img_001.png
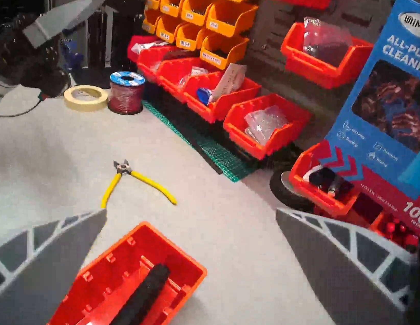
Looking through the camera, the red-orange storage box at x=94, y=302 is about 11.2 in away.
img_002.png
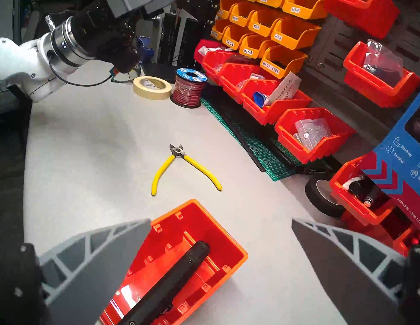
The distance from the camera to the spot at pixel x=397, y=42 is 13.2 in.
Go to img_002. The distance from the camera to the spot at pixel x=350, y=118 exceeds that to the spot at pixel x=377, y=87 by 7.2 in.
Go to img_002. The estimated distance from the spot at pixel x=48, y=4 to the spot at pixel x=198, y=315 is 204.4 in.
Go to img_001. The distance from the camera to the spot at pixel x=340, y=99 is 19.5 in.
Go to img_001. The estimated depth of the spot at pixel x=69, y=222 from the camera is 3.4 in.
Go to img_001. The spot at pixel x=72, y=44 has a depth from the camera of 29.5 in.
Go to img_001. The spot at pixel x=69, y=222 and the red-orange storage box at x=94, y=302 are 10.4 in apart.
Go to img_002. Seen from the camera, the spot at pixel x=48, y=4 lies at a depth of 121.0 in.
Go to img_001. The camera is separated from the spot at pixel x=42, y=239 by 3.0 in.
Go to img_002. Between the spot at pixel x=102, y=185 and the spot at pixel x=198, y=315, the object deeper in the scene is the spot at pixel x=102, y=185.
